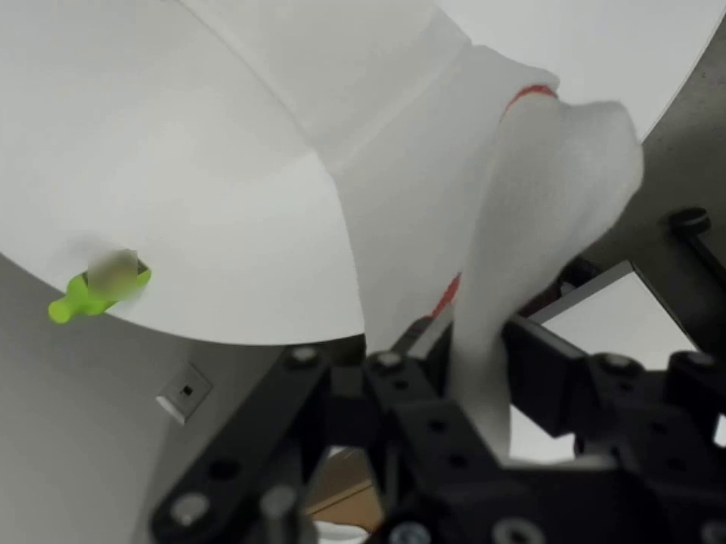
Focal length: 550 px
### Nearer to camera: pixel (534, 63), or pixel (718, 340)?
Pixel (534, 63).

### Nearer to camera: pixel (96, 30), or pixel (155, 258)?
Pixel (96, 30).

### Nearer to camera: pixel (346, 264), or pixel (205, 481)?
Pixel (205, 481).

### How far into the scene is pixel (15, 60), counting from the camera, in centimetres?
55.8 centimeters.

### In three-dimensional space, how far apart are pixel (15, 60) and pixel (205, 481), in centimetres?
61.9 centimeters.

### Tell me how far it is between pixel (718, 340) and pixel (155, 258). (in centimetres)
127.7 centimeters.

